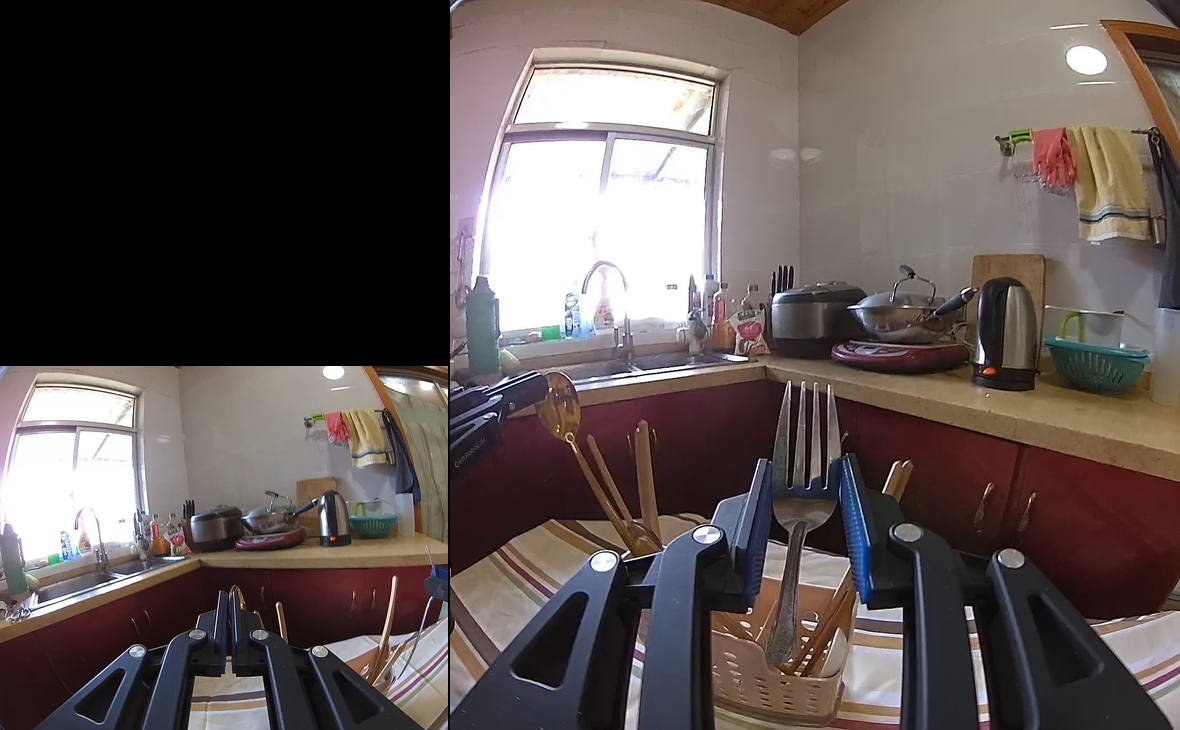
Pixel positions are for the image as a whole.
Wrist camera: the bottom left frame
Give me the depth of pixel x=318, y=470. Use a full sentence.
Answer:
In this image, the depth of pixel x=318, y=470 is roughly 39.3 inches.
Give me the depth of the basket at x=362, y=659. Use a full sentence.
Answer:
In this image, the depth of the basket at x=362, y=659 is roughly 7.3 inches.
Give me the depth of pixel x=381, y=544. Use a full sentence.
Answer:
In this image, the depth of pixel x=381, y=544 is roughly 22.4 inches.
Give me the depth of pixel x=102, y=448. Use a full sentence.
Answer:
In this image, the depth of pixel x=102, y=448 is roughly 42.9 inches.
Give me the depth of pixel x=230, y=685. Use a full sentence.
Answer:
In this image, the depth of pixel x=230, y=685 is roughly 13.7 inches.
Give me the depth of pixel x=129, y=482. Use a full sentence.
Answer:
In this image, the depth of pixel x=129, y=482 is roughly 51.7 inches.
